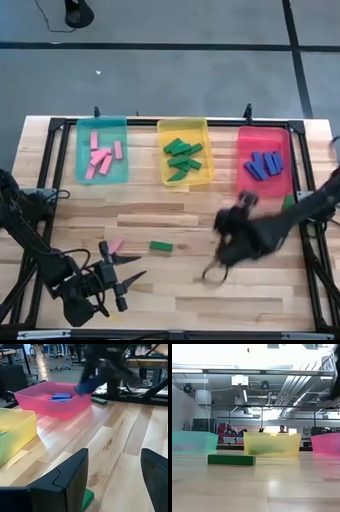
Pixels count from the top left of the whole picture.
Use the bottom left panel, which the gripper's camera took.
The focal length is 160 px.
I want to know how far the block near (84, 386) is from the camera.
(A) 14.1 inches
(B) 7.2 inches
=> A
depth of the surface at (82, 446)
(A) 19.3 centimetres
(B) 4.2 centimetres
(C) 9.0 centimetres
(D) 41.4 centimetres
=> D
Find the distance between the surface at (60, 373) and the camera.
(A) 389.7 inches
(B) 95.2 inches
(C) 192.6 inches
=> C
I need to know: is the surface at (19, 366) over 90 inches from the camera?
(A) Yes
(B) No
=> A
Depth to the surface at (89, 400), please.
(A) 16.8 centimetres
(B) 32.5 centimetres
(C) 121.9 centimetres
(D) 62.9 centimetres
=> D
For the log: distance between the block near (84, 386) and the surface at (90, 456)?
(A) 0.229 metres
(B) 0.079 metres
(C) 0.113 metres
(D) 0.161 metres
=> D
